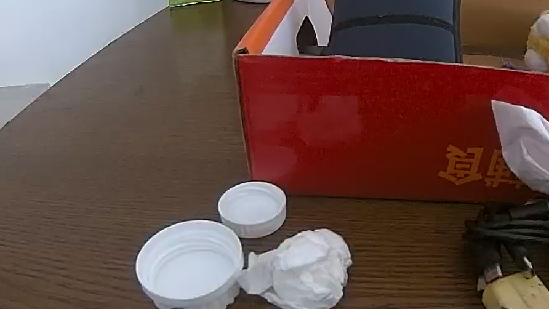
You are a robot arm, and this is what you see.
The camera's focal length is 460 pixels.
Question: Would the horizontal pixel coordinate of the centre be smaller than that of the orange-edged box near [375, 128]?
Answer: yes

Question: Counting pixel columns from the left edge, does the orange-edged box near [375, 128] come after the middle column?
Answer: yes

